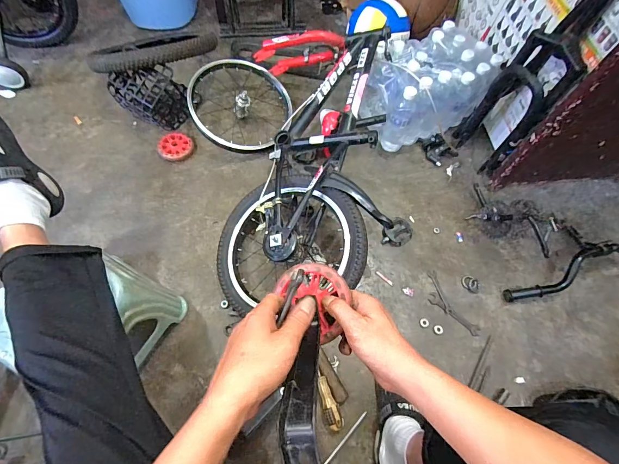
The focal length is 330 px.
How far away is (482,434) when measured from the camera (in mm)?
293

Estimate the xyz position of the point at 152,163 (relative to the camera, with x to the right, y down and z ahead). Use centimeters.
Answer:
(-47.4, -20.7, 100.0)

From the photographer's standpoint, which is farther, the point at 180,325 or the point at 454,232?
the point at 454,232

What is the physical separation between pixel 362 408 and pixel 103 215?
2.801 feet

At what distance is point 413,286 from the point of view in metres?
0.880

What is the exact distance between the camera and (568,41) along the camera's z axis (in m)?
0.719

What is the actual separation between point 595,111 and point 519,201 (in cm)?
29.8

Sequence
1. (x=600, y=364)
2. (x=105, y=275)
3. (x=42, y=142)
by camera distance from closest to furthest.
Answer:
(x=105, y=275), (x=600, y=364), (x=42, y=142)

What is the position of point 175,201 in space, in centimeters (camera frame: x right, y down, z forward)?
(-38.8, -8.7, 96.1)

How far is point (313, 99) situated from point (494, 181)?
0.569m

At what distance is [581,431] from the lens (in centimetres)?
71.7

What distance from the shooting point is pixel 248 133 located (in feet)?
3.489

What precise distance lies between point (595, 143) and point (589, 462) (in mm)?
886

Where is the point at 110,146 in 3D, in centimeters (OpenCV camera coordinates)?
(-61.0, -26.3, 101.8)

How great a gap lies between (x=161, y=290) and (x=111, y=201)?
380 millimetres

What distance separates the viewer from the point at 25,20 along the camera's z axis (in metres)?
1.128

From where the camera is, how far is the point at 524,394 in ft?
2.544

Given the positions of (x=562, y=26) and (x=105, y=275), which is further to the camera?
(x=562, y=26)

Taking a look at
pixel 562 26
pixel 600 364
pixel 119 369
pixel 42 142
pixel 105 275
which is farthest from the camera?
pixel 42 142

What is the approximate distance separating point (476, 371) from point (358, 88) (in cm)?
77.0

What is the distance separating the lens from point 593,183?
3.378 feet

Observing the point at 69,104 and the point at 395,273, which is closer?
the point at 395,273

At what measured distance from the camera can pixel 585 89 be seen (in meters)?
0.665
